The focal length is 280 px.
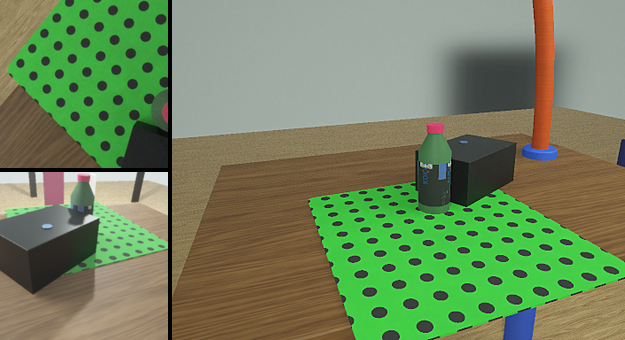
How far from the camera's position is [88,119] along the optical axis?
1.727 feet

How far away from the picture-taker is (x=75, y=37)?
0.537 meters

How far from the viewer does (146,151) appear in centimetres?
41.2

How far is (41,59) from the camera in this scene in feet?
1.816

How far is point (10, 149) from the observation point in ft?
1.866
